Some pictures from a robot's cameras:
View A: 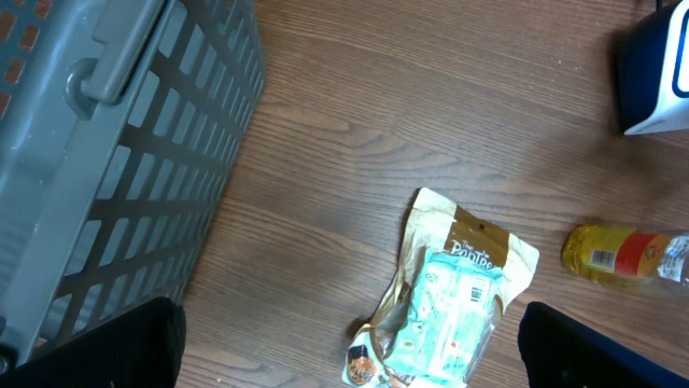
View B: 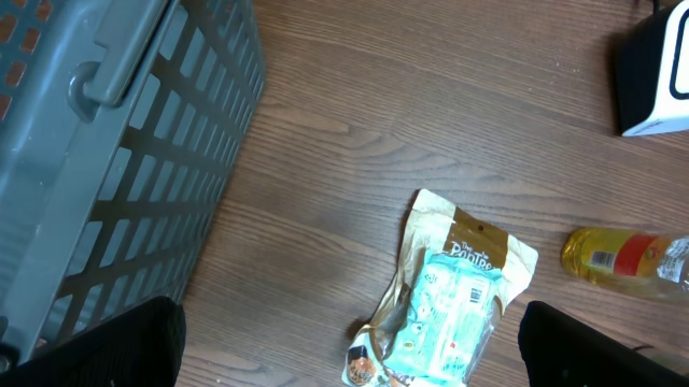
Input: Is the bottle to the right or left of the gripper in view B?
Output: right
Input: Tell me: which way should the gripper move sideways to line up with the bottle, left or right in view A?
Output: right
